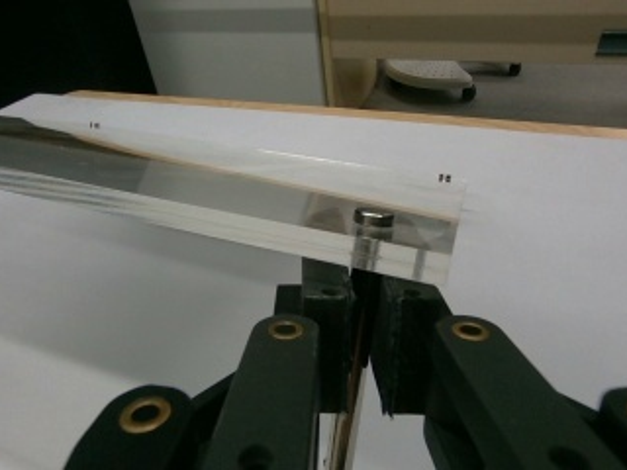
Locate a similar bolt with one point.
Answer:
(373, 216)

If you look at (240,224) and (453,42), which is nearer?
(240,224)

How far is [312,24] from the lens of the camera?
1.343 metres

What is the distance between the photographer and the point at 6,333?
25.7 centimetres

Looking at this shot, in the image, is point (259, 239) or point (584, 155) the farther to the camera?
point (584, 155)

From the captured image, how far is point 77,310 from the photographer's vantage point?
266mm

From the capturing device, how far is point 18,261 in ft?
1.019

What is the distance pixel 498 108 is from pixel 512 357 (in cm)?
178.2

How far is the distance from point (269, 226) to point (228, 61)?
1491mm

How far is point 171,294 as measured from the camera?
0.267m

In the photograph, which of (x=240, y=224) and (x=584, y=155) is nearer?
(x=240, y=224)

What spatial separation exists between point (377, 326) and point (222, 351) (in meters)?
0.164

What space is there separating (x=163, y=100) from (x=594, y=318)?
1.672 ft

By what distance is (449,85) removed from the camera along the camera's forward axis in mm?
1703

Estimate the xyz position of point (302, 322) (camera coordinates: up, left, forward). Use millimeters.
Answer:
(-15, 2, 72)

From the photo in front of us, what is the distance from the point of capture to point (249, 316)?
24.7cm

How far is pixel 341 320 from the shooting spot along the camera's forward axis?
77mm

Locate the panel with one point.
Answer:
(194, 210)

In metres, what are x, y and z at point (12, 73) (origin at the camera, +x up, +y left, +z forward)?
(0.404, 0.751, 1.057)
